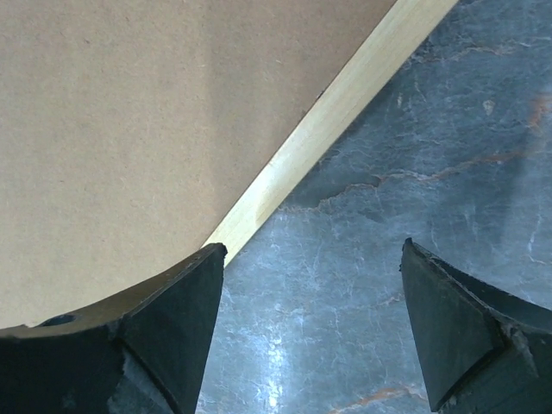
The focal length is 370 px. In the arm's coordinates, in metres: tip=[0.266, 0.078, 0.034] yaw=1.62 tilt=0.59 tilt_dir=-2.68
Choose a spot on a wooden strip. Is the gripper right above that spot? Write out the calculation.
Wooden strip: at (412, 17)
Where the gripper would land: (328, 223)
Gap right in the image ≈ 0.031 m
Gap up in the image ≈ 0.086 m
Image right, in the arm's axes = (cos(yaw), sin(yaw)) = (cos(1.62), sin(1.62)) = (-0.049, 0.999)
Image up, in the arm's axes = (-sin(yaw), cos(yaw)) = (-0.999, -0.049)
Move = gap right · image right + gap up · image up = 0.031 · (-0.049, 0.999) + 0.086 · (-0.999, -0.049) = (-0.087, 0.027) m
New position = tip + move = (0.266, 0.078) + (-0.087, 0.027) = (0.179, 0.105) m
Distance to move = √((-0.087)² + 0.027²) = 0.091 m
Lined up (within 0.02 m)? 0.091 ≥ 0.02, so no
